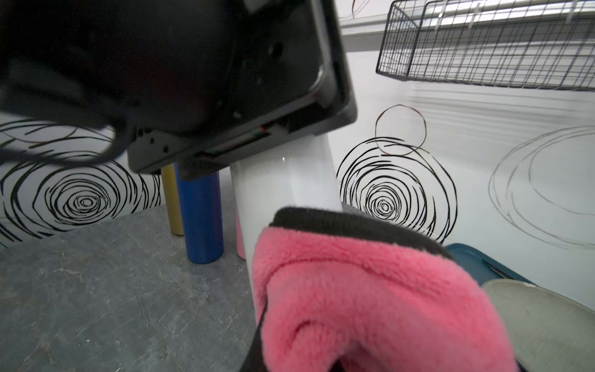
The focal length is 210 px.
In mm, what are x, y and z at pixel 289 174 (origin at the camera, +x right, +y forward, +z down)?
(-1, 96, -5)

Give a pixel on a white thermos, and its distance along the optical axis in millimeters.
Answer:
(283, 183), 98 millimeters

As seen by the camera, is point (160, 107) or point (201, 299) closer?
point (160, 107)

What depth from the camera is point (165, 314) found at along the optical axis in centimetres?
28.6

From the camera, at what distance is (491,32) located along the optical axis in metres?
0.35

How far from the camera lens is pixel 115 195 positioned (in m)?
0.50

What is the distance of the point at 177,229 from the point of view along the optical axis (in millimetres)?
422

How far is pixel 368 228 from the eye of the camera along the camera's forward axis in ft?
0.20

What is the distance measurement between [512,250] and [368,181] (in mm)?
314

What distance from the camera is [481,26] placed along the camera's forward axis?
0.35 m

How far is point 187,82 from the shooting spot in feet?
0.20

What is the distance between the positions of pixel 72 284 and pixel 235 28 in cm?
44.1

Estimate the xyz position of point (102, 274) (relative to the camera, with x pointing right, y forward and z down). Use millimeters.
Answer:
(-303, 333, 134)

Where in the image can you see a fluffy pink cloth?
[370,305]

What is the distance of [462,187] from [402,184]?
0.394ft

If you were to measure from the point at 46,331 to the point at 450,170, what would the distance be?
0.71 meters

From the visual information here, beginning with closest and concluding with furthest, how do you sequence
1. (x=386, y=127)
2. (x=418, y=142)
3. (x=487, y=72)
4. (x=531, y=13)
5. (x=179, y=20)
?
(x=179, y=20) < (x=531, y=13) < (x=487, y=72) < (x=418, y=142) < (x=386, y=127)

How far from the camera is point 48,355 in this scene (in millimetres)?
235

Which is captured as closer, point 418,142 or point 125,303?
point 125,303
